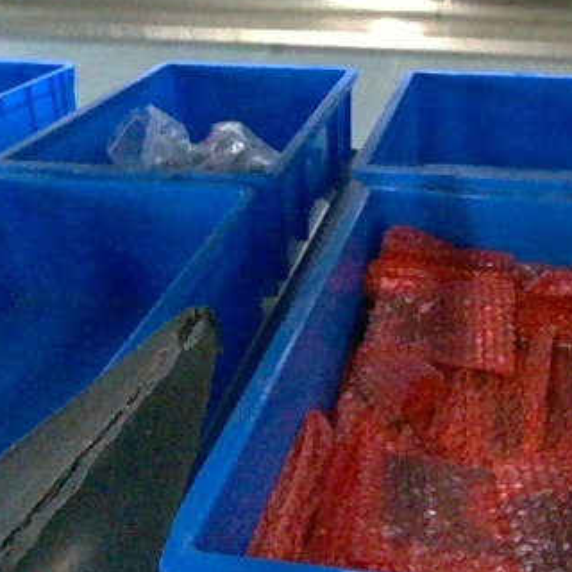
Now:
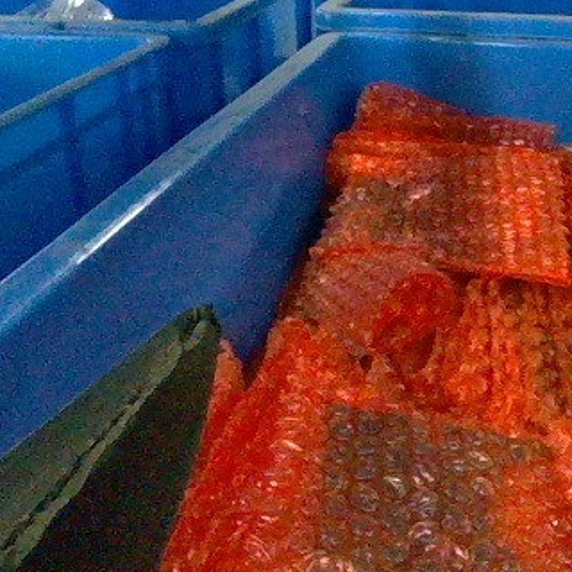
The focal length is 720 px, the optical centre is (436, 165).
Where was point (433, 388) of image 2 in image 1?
[434, 440]
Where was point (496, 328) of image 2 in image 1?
[469, 403]
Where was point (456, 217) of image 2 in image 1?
[447, 326]
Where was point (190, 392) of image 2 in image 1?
on the gripper
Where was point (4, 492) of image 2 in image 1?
on the gripper
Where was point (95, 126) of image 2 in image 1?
[220, 265]
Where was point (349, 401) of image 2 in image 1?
[392, 450]
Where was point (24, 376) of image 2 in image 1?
[258, 447]
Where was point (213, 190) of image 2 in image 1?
[313, 330]
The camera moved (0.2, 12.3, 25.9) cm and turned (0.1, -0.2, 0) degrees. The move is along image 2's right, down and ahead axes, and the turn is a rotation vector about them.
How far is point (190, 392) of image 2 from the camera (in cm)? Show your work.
In image 1: it moves with the camera, so can't triangulate
Depth: about 9.0 cm
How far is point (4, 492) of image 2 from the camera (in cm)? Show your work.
In image 1: it moves with the camera, so can't triangulate
Depth: about 6.5 cm
